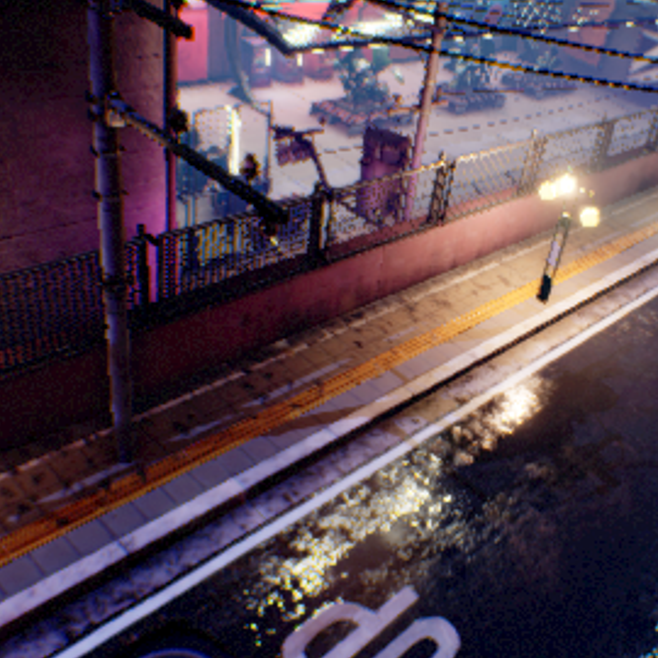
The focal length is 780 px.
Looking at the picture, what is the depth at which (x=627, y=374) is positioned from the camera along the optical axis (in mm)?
12015

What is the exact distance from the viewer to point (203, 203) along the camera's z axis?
1090 inches

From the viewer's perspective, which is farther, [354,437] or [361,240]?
[361,240]

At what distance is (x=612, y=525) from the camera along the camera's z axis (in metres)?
9.36

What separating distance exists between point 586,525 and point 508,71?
137ft

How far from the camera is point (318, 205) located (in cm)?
1058

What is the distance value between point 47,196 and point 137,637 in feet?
16.9

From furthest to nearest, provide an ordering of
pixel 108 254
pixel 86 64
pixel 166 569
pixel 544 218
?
pixel 544 218
pixel 86 64
pixel 166 569
pixel 108 254

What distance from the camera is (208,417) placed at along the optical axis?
10195mm

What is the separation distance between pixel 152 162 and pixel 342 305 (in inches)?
131

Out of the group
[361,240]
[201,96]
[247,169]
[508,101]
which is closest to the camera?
[247,169]

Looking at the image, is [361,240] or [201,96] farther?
[201,96]

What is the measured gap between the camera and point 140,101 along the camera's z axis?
10.2 meters

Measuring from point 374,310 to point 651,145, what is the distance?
8852mm

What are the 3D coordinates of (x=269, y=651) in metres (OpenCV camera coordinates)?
(-0.49, 3.11, 7.86)

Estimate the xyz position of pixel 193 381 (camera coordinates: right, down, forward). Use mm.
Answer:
(-1619, 666, 10693)

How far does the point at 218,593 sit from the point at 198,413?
2533 mm

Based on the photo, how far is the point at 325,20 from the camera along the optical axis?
128ft

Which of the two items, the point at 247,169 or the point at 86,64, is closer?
the point at 247,169

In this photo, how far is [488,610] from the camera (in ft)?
27.2

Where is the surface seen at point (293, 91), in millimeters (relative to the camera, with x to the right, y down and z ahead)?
(-1337, -11256, 37912)

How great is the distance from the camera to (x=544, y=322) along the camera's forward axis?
12684 mm

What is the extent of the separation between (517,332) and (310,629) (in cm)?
610
